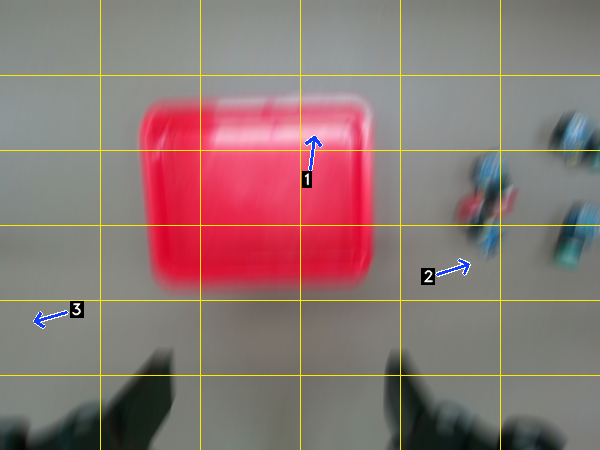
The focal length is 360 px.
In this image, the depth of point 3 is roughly 0.594 m.
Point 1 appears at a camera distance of 0.542 m.
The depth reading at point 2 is 0.579 m.
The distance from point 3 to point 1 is 0.544 m.
